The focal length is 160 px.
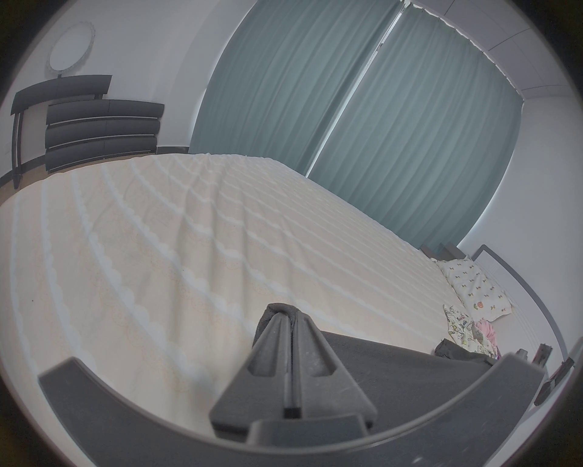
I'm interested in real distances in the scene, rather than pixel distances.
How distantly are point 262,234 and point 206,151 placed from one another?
191.4 cm

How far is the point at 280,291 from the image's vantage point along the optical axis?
22.5cm

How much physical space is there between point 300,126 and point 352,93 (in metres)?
0.561

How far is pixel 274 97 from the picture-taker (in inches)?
47.21

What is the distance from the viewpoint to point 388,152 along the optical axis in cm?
116.5

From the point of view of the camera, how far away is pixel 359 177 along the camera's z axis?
1329 mm

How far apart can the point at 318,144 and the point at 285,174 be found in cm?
67.6

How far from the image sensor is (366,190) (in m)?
1.353

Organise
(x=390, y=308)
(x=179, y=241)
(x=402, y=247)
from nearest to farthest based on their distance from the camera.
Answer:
(x=179, y=241) < (x=390, y=308) < (x=402, y=247)

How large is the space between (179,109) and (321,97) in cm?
152.2

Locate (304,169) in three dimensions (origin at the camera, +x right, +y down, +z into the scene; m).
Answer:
(0.126, -0.611, 1.438)

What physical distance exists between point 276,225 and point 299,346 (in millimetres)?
325

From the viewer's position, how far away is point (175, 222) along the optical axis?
0.229 metres

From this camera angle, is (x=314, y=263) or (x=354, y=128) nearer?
(x=314, y=263)

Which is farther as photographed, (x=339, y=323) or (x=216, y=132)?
(x=216, y=132)

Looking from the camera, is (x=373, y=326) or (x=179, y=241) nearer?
(x=179, y=241)

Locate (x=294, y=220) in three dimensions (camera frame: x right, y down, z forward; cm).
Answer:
(1.2, -3.8, 44.6)

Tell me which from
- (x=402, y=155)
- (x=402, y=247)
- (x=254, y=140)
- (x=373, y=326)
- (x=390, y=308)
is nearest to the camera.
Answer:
(x=373, y=326)

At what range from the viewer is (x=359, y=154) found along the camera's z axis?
1.249 metres

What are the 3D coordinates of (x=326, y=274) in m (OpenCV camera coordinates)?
(0.073, 0.083, 0.314)

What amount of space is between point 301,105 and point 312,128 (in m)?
0.249

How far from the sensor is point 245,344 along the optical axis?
14.5cm

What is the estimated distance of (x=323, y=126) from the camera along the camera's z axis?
1.227 m
